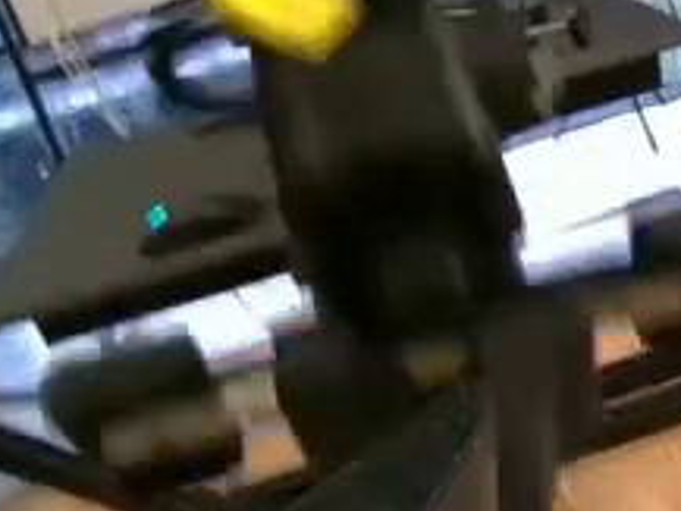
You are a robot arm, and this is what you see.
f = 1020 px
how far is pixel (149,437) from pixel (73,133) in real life About 3246 millimeters, straight-line.
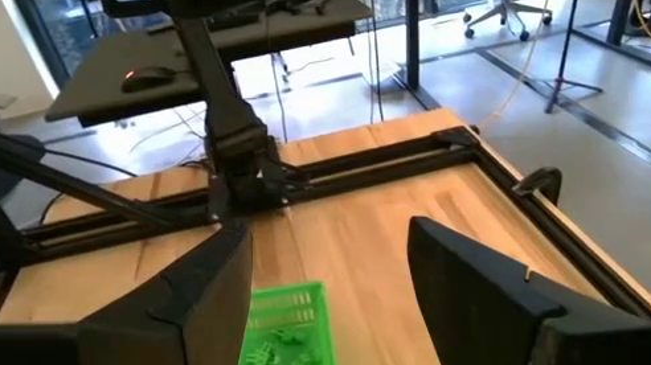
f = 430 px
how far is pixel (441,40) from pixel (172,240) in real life About 3251 millimeters, straight-line.
